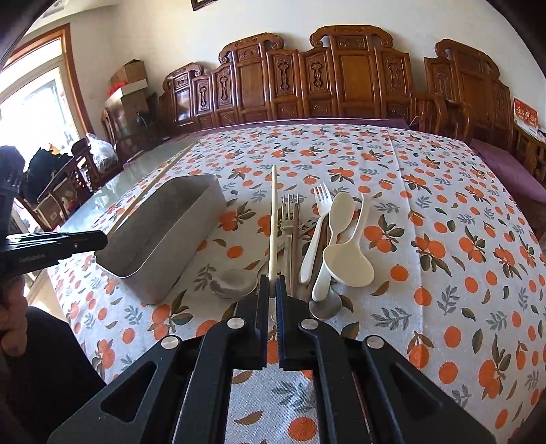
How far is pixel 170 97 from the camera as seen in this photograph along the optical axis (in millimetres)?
1499

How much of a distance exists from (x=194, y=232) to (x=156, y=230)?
4.61 inches

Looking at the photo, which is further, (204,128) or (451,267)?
(204,128)

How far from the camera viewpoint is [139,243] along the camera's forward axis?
289 mm

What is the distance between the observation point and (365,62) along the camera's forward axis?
84.0cm

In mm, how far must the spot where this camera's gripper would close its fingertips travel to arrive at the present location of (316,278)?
84

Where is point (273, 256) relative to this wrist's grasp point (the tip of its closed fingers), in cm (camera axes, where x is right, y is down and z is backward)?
(0.0, -1.9, -1.0)

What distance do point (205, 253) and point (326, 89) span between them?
1.244 meters

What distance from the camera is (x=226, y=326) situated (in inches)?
3.02

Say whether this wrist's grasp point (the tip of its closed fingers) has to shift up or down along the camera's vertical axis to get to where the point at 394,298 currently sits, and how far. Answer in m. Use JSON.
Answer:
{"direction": "down", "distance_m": 0.027}

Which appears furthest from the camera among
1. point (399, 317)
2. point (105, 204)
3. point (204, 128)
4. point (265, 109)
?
point (204, 128)

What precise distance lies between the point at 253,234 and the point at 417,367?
0.237 metres

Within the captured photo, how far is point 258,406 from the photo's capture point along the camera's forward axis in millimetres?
119

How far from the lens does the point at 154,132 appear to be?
1602 mm

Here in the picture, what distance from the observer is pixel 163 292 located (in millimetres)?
212

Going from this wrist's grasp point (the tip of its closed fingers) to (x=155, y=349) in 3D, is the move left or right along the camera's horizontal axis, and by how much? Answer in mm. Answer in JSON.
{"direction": "left", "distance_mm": 43}

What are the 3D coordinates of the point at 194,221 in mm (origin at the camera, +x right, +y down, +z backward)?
(-98, -11, -255)

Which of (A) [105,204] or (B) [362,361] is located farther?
(A) [105,204]

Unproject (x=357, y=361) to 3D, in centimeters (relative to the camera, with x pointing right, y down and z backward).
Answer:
(3.2, 4.8, -6.2)

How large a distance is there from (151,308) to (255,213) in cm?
19.1

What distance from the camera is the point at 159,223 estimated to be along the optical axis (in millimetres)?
328

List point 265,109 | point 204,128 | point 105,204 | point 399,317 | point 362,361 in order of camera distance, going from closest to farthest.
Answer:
point 362,361 → point 399,317 → point 105,204 → point 265,109 → point 204,128

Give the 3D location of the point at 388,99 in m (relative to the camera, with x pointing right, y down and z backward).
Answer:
(0.672, -0.757, -0.900)

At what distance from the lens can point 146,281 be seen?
18.8 cm

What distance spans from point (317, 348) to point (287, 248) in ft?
0.577

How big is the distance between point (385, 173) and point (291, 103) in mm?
1101

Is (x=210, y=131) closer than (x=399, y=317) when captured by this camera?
No
